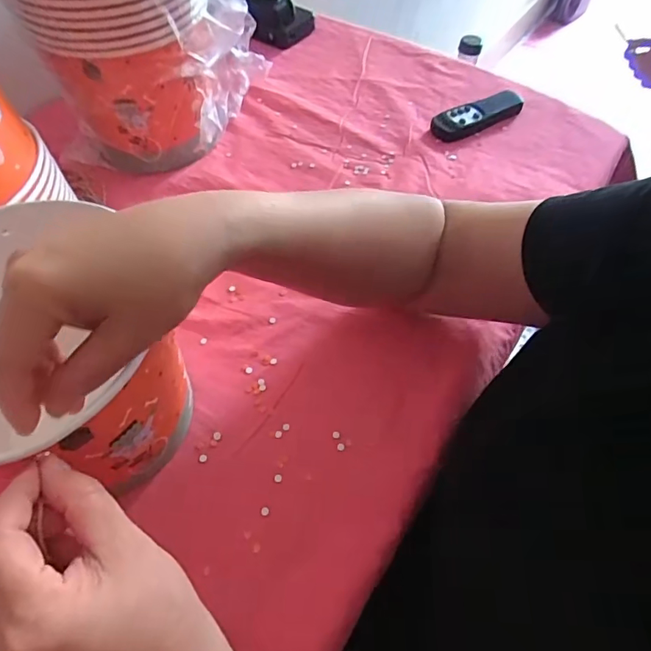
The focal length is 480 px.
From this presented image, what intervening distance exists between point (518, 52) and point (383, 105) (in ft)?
7.503

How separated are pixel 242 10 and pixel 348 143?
16.4cm

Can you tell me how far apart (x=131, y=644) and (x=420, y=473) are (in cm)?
20.5

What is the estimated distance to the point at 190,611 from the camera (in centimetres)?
21.9

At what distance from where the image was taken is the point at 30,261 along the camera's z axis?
19.1cm

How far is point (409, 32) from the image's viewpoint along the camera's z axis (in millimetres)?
1751

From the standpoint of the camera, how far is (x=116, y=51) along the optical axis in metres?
0.399

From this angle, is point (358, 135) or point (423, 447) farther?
point (358, 135)

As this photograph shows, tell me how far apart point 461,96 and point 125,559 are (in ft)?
2.009

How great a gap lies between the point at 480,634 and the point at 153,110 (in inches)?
23.01

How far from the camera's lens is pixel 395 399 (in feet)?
1.182

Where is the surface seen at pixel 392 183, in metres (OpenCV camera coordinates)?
(0.070, -0.147, 0.499)

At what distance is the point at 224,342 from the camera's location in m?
0.397

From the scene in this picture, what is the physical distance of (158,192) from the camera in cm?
50.1

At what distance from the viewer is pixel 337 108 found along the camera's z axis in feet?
1.911

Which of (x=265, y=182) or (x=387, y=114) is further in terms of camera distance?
(x=387, y=114)

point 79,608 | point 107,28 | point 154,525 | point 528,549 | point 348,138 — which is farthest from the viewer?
point 348,138

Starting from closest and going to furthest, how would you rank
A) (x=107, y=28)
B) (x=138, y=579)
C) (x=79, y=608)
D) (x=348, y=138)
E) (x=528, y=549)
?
(x=79, y=608) → (x=138, y=579) → (x=107, y=28) → (x=528, y=549) → (x=348, y=138)

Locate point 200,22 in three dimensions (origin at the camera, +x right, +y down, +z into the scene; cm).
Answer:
(-11.1, -26.9, 42.8)

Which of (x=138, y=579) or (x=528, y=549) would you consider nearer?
(x=138, y=579)

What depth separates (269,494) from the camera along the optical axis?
1.081 ft

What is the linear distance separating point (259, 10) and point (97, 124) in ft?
0.978

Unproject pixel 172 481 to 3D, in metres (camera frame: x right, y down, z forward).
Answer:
(-0.106, 0.108, 0.334)
